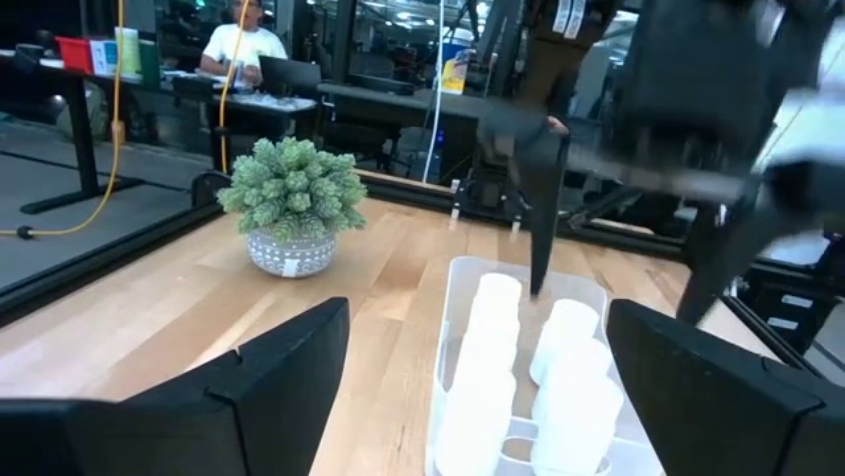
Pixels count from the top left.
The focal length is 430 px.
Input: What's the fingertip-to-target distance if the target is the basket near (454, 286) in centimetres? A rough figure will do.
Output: 29 cm.
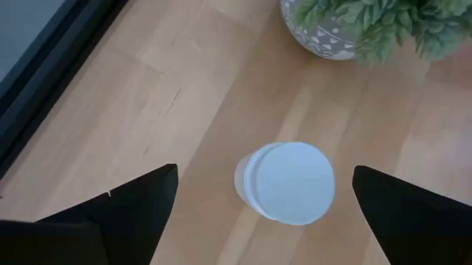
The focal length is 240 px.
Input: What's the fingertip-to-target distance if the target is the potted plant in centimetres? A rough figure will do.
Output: 9 cm.
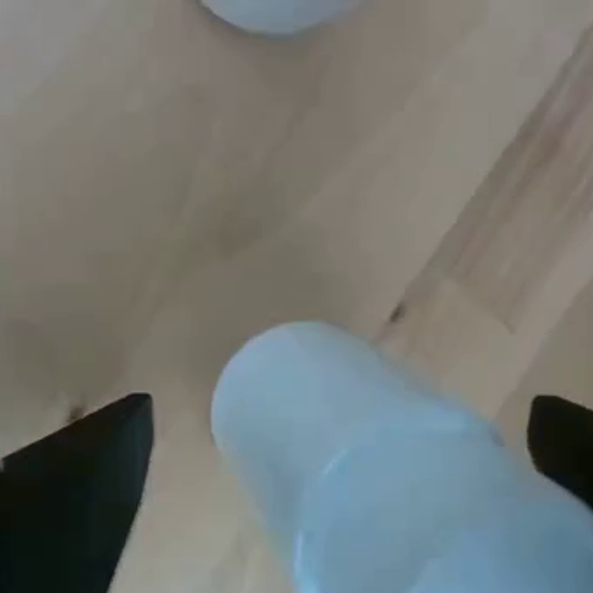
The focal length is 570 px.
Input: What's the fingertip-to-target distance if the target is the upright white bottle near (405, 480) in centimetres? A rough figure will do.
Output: 4 cm.
